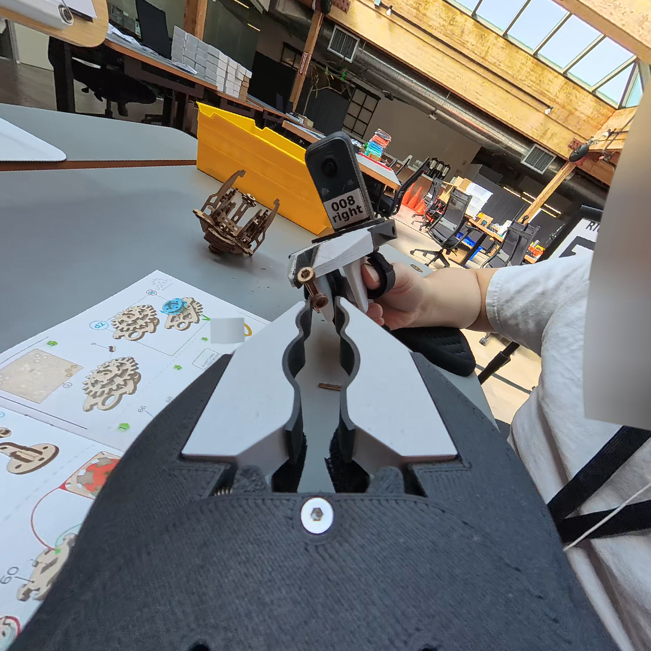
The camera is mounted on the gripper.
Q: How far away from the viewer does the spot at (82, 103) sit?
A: 2.53 m
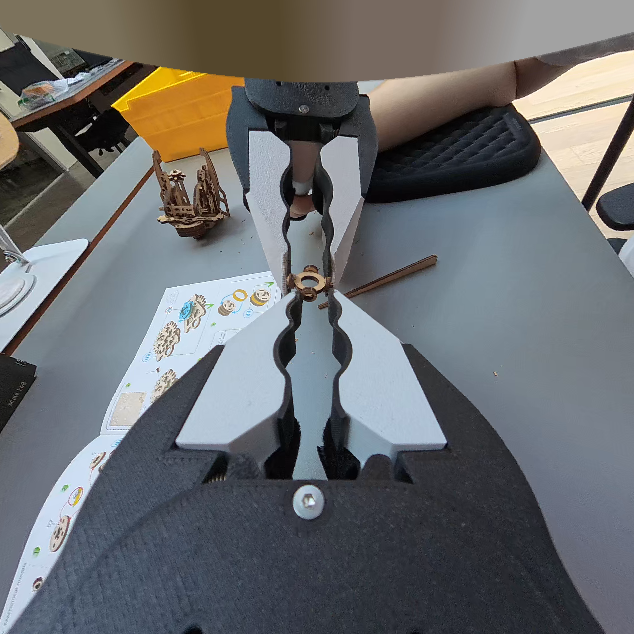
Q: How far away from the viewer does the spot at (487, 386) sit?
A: 0.16 m
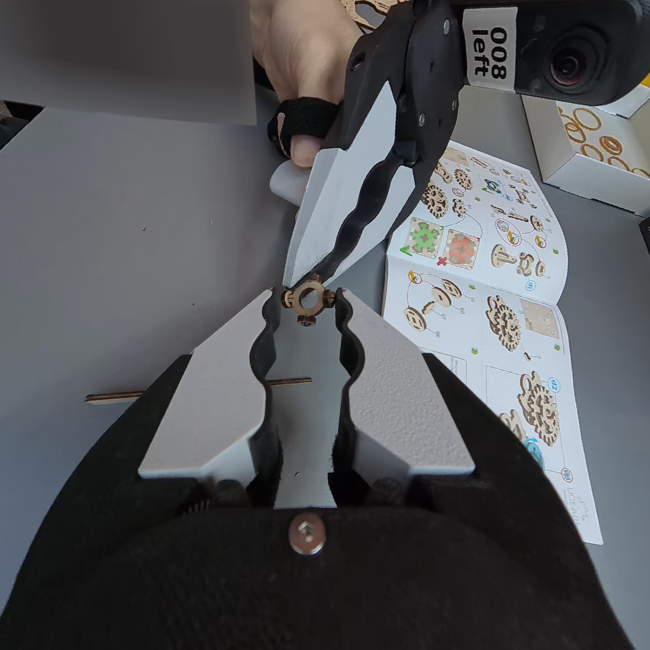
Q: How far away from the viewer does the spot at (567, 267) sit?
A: 0.24 m
